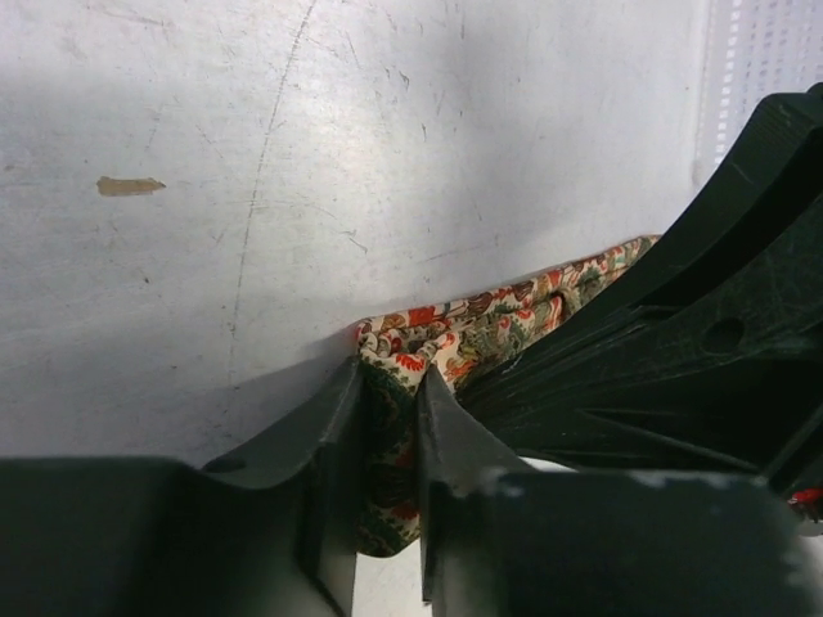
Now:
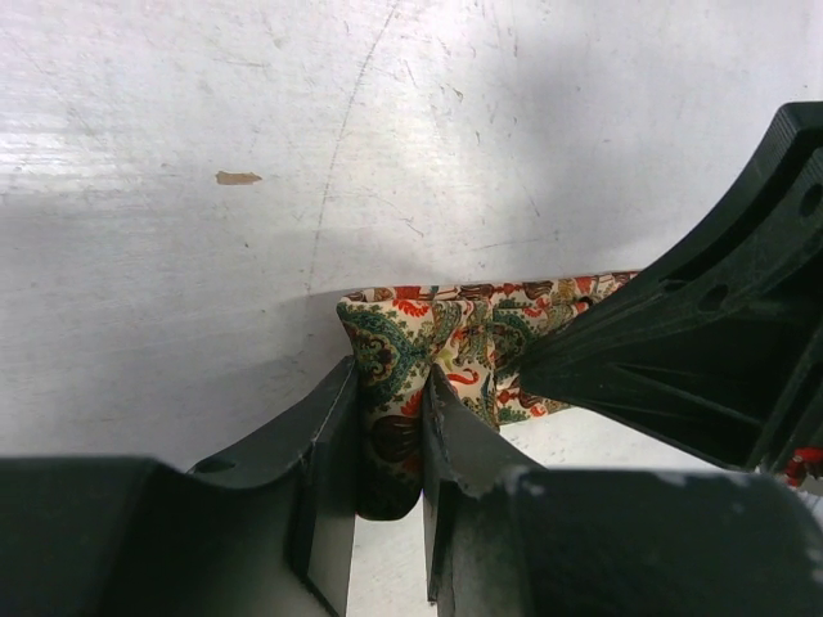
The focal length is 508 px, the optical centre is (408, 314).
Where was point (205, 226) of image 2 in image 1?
[83, 258]
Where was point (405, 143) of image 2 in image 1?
[347, 138]
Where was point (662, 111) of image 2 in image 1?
[587, 106]
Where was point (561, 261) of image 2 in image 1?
[500, 268]
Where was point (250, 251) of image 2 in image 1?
[152, 288]
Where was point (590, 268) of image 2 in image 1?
[525, 272]
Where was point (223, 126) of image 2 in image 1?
[104, 110]
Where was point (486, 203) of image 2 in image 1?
[432, 209]
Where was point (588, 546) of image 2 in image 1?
on the gripper
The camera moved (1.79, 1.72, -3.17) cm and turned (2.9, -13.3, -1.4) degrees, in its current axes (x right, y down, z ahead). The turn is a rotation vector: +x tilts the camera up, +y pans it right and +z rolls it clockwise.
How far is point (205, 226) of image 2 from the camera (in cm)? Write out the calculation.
Same point in image 1: (83, 258)
Lens distortion: small
Corrected for the turn = (83, 258) rotated by (-2.9, 13.3, 1.4) degrees = (232, 283)
Parallax in y = 283 - 226 = 57 px
Pixels from centre = 283 - 314 = -31 px
Depth = (focal length · move down - pixels from centre · move ahead) / parallax = (508 · 1.72 - (-31) · (-3.17)) / 57 = (873.76 - 98.27) / 57 = 775.49 / 57 = 13.6 cm
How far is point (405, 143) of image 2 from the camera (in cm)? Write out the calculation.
Same point in image 1: (347, 138)
Lens distortion: small
Corrected for the turn = (347, 138) rotated by (-2.9, 13.3, 1.4) degrees = (469, 166)
Parallax in x = 469 - 405 = 64 px
Pixels from centre = 469 - 408 = 61 px
Depth = (focal length · move right - pixels from centre · move ahead) / parallax = (508 · 1.79 - 61 · (-3.17)) / 64 = (909.32 - (-193.37)) / 64 = 1102.69 / 64 = 17.2 cm
